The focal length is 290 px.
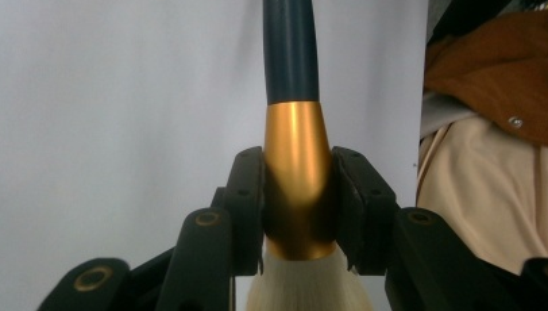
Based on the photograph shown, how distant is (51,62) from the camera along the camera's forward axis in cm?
18.0

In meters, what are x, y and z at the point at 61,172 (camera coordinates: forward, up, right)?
(0.166, -0.010, -0.123)

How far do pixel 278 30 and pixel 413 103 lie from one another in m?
0.17

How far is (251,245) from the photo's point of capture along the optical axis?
0.07m

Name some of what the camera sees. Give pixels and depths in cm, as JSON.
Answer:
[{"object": "gold ferrule", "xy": [297, 180], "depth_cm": 7.3}, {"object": "dark handle", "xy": [290, 46], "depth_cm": 7.3}, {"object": "pale bristles", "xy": [308, 290], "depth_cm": 7.2}]

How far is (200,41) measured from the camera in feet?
0.65

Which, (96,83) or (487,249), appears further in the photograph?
(487,249)

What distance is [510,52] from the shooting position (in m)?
0.29

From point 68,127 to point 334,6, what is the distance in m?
0.20

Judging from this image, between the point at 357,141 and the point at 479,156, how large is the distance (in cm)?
12.5

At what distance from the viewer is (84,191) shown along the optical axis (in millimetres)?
166

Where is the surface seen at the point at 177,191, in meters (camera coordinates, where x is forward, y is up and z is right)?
(0.173, -0.021, -0.057)

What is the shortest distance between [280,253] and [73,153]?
15.4 cm

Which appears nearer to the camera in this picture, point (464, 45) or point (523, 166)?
point (523, 166)

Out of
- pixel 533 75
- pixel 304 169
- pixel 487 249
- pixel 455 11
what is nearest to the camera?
pixel 304 169

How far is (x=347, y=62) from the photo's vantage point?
0.689ft

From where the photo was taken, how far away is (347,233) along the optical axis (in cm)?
7.4

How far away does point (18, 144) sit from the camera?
16.6 centimetres
